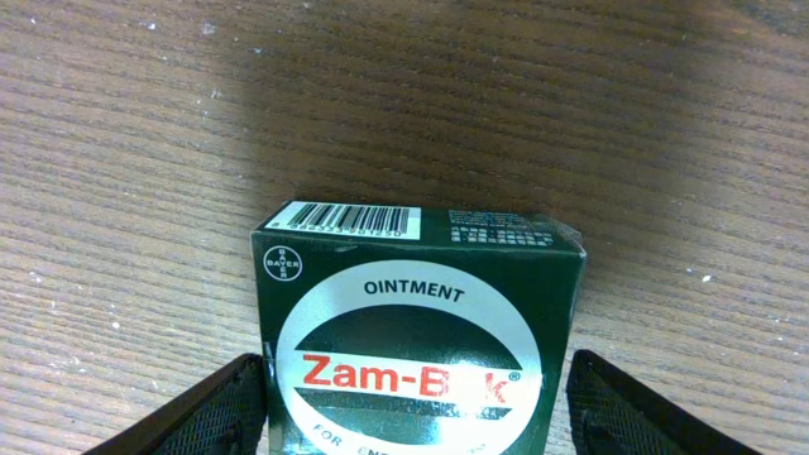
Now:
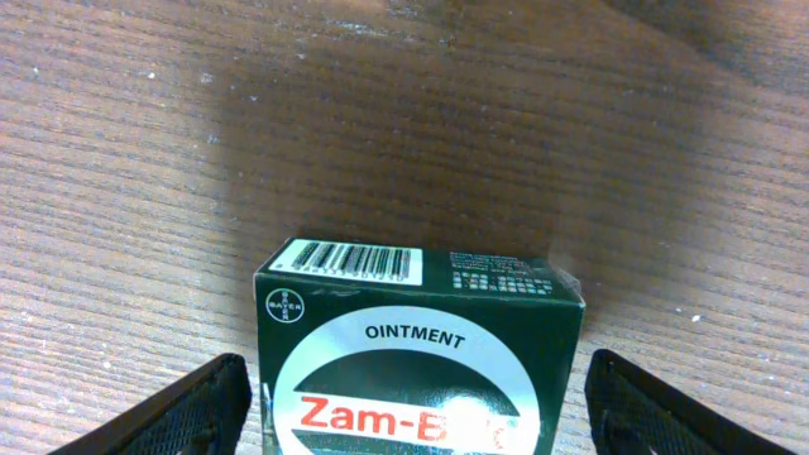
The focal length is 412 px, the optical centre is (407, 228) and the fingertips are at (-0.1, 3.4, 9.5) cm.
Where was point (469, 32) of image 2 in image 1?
out of view
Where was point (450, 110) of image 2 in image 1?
[460, 62]
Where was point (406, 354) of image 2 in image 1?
[405, 309]
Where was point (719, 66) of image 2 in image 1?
[743, 12]
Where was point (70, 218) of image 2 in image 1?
[74, 176]
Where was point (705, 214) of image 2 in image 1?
[721, 170]
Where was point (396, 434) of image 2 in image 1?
[398, 390]
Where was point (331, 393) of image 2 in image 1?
[333, 351]
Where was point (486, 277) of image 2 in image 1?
[485, 231]
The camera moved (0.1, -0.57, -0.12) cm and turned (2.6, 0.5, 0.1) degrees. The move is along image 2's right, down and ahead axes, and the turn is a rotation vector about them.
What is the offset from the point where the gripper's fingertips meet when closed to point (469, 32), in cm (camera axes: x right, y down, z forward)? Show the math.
Same point in image 1: out of view, so can't triangulate
Depth ≈ 8.8 cm
Right of the camera = (x − centre x) × depth ÷ focal length = (469 − 407) × 8.8 ÷ 412 = 1.3 cm
Down from the camera = (y − centre y) × depth ÷ focal length = (32 − 228) × 8.8 ÷ 412 = -4.2 cm
Offset = (right, down, depth) − fingertips = (1.3, -4.2, 8.8) − (-0.1, 3.4, 9.5) = (1.4, -7.6, -0.7) cm
Would closing now pinch that exact spot? no
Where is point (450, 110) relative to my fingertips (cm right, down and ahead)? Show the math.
Same point in image 1: (460, 62)
Lens distortion: small
Without the rotation = (460, 62) rotated by (-2.6, -0.5, -0.1) degrees = (455, 83)
Disparity in y = 83 − 110 = -27 px
Pixels from centre = 83 − 228 = -145 px
Depth = (focal length × move down − pixels from centre × move ahead) ÷ disparity = (412 × (-0.57) − (-145) × (-0.12)) ÷ (-27) = (-234.84 − 17.4) ÷ (-27) = -252.24 ÷ (-27) = 9.3 cm
Right of the camera = (x − centre x) × depth ÷ focal length = (450 − 407) × 9.3 ÷ 412 = 1.0 cm
Down from the camera = (y − centre y) × depth ÷ focal length = (110 − 228) × 9.3 ÷ 412 = -2.7 cm
Offset = (right, down, depth) − fingertips = (1.0, -2.7, 9.3) − (-0.1, 3.4, 9.5) = (1.1, -6.1, -0.2) cm
Would closing now pinch that exact spot? no
